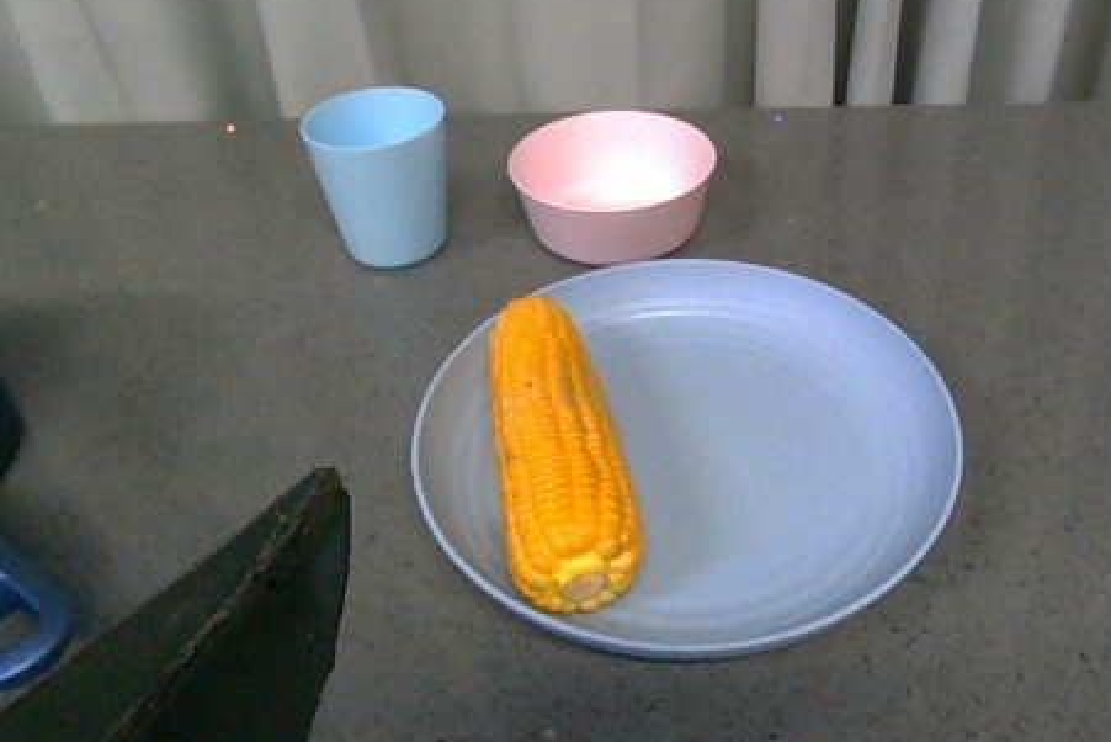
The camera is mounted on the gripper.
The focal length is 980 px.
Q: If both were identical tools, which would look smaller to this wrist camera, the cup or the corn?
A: The cup.
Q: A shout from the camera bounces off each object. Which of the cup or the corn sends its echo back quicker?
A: The corn.
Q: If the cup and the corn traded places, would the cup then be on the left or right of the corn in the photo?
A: Right.
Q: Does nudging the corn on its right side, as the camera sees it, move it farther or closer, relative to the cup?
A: Closer.
